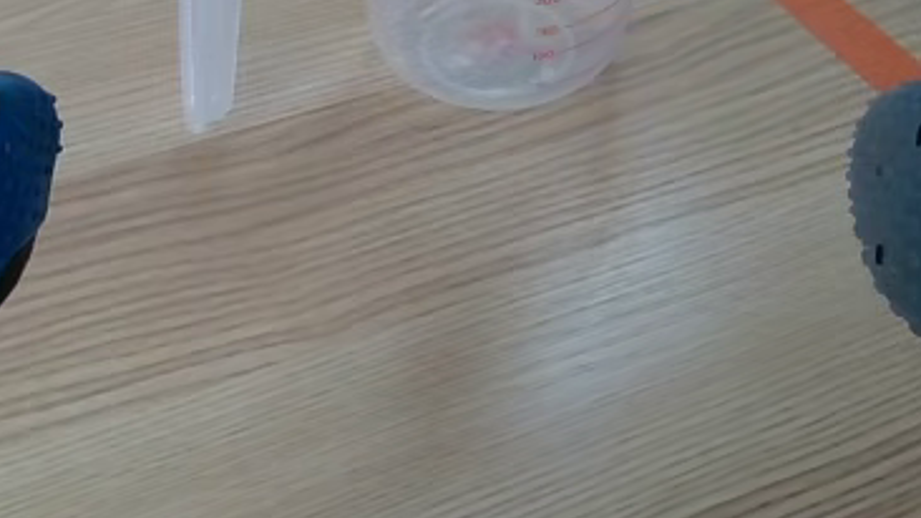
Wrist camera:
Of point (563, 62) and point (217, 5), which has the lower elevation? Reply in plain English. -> The one that's lower is point (563, 62).
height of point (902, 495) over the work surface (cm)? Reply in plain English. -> Measured up from the work surface, point (902, 495) is at 0.0 centimetres.
